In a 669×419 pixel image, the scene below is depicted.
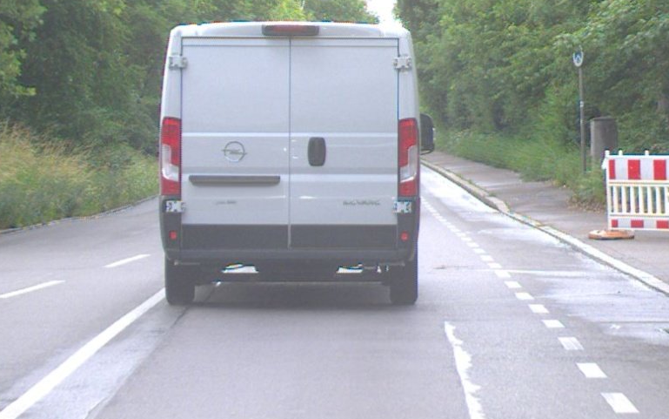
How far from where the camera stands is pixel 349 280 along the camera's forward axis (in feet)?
76.5

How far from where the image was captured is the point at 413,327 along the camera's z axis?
20.5 m

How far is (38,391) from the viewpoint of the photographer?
16.2 metres

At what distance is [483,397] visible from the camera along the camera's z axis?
51.8 feet

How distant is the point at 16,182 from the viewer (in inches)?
1771

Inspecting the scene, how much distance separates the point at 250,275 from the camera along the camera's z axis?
23302 mm

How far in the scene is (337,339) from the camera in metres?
19.7

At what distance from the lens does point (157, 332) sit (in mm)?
20493
